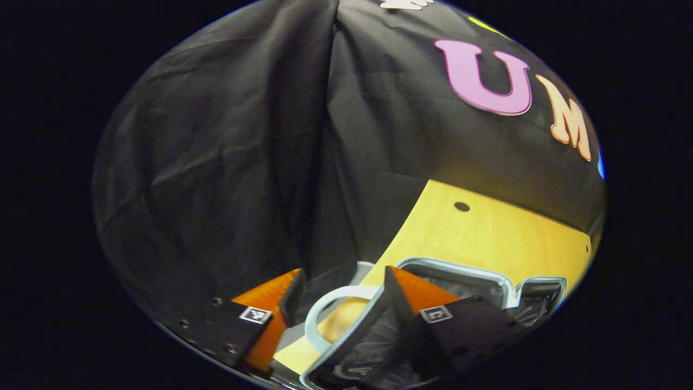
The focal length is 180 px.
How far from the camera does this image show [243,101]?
309 millimetres

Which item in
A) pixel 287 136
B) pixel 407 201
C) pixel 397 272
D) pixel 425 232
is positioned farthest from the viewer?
pixel 407 201

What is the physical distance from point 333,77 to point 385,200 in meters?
0.59

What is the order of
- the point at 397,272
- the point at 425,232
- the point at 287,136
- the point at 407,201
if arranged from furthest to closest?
the point at 407,201 → the point at 287,136 → the point at 425,232 → the point at 397,272

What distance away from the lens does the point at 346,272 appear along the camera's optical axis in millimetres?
872

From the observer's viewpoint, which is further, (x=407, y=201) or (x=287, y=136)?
(x=407, y=201)

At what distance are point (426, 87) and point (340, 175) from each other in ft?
1.62

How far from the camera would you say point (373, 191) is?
71.0 cm

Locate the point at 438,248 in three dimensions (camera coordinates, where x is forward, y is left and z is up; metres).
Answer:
(0.306, -0.188, -0.117)

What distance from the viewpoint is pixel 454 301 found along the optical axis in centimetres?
6.6

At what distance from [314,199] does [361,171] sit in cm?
21.9

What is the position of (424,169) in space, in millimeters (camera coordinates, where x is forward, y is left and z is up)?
(567, -277, 117)

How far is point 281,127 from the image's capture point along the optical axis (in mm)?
427

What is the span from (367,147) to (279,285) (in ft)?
1.98

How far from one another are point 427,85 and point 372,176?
0.44 m

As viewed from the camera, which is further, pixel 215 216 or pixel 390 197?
pixel 390 197

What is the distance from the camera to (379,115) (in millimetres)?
532

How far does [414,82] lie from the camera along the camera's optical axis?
0.39 m

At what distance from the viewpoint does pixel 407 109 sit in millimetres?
468

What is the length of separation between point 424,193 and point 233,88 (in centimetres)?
64.4

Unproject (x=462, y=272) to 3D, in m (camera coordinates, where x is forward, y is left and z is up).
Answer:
(0.186, -0.166, -0.121)

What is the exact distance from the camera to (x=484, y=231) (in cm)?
32.8

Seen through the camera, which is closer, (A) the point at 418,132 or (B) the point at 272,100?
(B) the point at 272,100
